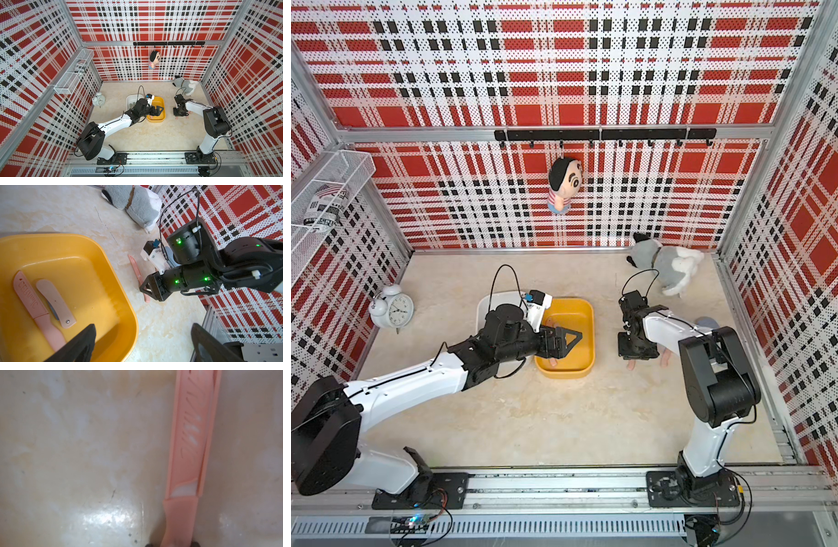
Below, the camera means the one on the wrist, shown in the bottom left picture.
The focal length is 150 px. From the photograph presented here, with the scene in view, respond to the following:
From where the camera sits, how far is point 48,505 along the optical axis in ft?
0.342

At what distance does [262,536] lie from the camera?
0.261 feet

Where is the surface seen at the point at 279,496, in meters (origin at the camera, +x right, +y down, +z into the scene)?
(0.077, 0.020, 0.073)

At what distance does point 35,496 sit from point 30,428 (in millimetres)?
38

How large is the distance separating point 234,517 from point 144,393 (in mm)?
82

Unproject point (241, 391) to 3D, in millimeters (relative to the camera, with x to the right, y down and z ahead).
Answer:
(48, -31, 69)

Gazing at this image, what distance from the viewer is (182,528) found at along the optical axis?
0.083 meters

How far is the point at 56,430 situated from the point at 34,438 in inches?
0.53

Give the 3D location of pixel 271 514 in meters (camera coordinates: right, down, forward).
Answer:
(0.075, 0.030, 0.076)

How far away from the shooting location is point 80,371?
84 millimetres

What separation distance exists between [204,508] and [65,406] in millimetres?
91

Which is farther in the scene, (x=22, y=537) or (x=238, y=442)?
(x=22, y=537)

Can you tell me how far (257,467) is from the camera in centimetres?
7.3

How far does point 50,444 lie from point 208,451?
0.086 meters

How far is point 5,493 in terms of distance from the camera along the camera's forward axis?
0.108 m

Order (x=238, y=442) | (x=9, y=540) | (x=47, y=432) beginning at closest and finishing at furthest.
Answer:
(x=238, y=442)
(x=47, y=432)
(x=9, y=540)

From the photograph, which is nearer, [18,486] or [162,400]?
[162,400]

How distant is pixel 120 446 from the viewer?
0.087 m

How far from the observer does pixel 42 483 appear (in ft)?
0.333

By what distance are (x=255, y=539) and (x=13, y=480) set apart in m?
0.148

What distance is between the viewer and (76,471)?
0.314 feet

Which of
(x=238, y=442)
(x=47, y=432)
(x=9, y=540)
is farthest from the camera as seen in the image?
(x=9, y=540)
